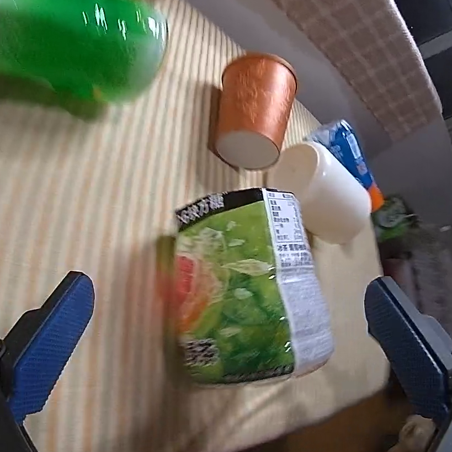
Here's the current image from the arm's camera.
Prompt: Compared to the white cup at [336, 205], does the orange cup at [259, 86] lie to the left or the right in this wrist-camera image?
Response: left

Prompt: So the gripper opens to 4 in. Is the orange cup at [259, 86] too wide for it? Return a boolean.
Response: False

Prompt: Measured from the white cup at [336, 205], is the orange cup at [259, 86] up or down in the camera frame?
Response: up

